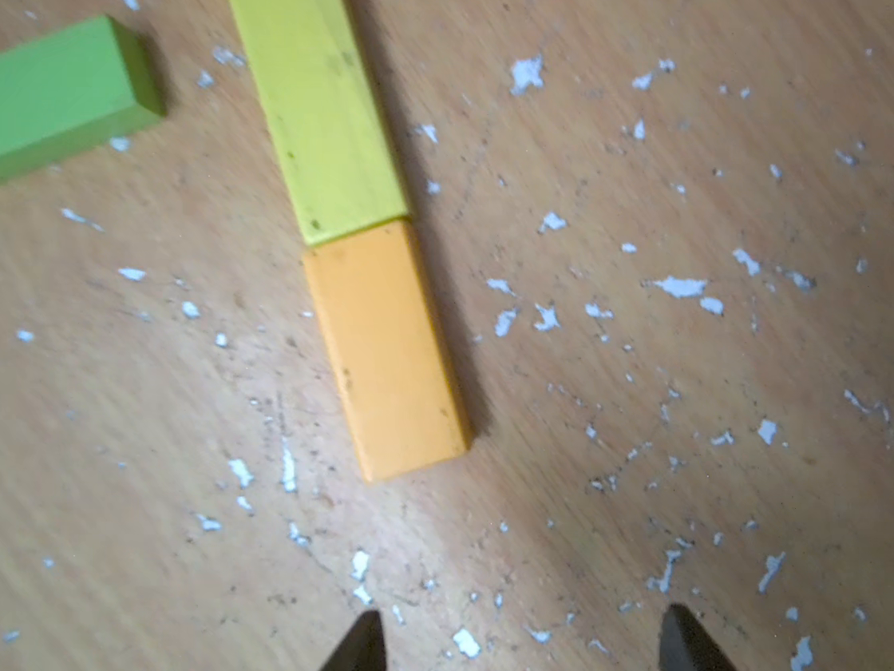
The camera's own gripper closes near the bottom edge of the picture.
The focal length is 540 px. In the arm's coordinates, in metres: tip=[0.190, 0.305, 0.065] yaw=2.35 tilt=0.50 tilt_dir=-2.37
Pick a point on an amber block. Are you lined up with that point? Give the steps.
Amber block: at (391, 354)
Spot straight below the gripper: (507, 531)
Error right in the image ≈ -0.030 m
Error up in the image ≈ 0.046 m
Image right, in the arm's axes = (cos(yaw), sin(yaw)) = (cos(2.35), sin(2.35)) = (-0.703, 0.711)
Image up, in the arm's axes = (-sin(yaw), cos(yaw)) = (-0.711, -0.703)
Move = error right × image right + error up × image up = -0.030 × (-0.703, 0.711) + 0.046 × (-0.711, -0.703) = (-0.012, -0.054) m
Target = tip + move = (0.190, 0.305) + (-0.012, -0.054) = (0.178, 0.251) m
Distance to move = √((-0.012)² + (-0.054)²) = 0.055 m
Lined up (within 0.02 m)? 0.055 ≥ 0.02, so no
